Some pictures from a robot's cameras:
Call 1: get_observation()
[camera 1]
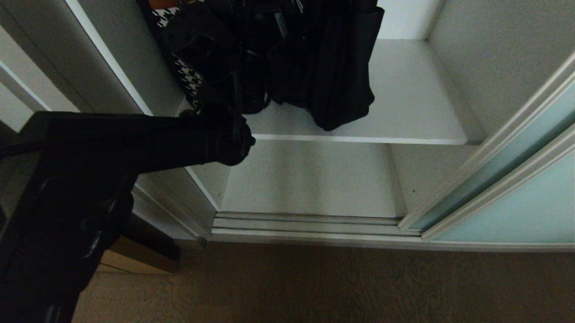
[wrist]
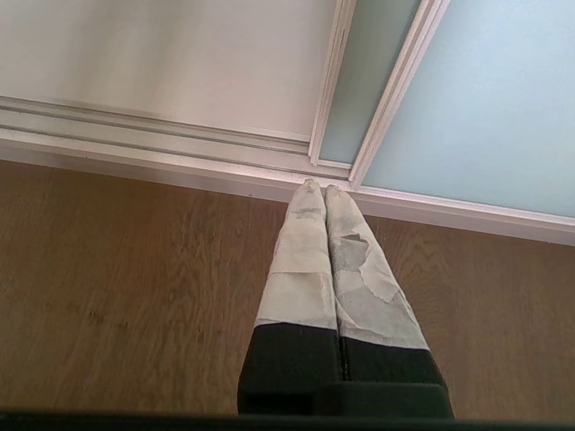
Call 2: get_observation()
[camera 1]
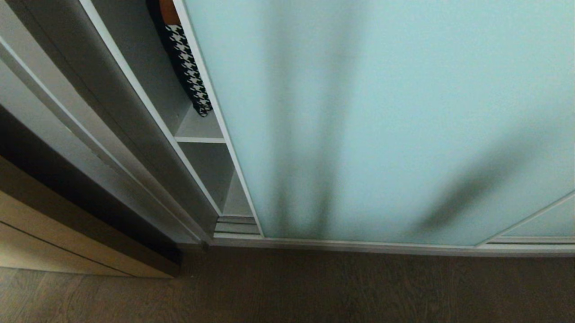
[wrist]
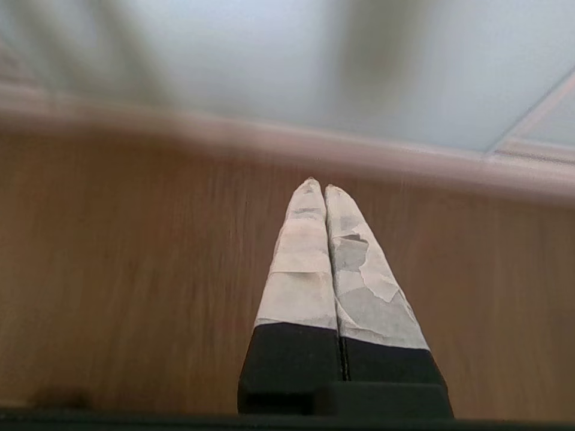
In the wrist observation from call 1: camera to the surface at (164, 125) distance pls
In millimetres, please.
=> The distance from the camera to the surface at (164, 125) is 734 millimeters.
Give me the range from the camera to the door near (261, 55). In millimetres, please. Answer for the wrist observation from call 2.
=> Along the camera's viewing axis, the door near (261, 55) is 528 millimeters out.
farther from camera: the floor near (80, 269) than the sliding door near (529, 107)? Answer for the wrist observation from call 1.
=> yep
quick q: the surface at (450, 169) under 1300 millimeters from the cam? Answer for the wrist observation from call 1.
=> yep
